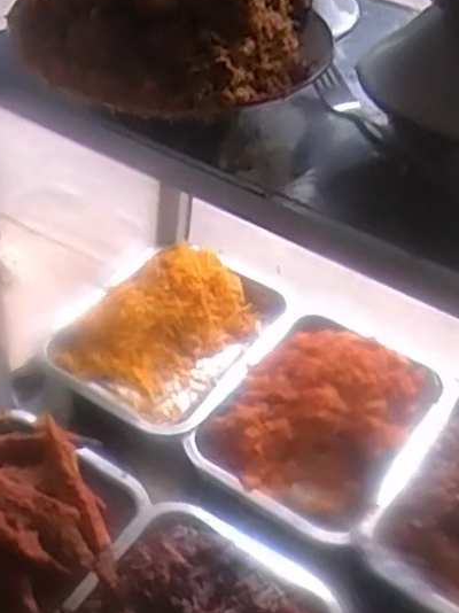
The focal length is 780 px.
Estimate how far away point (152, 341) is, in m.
0.77
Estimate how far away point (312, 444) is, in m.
0.69
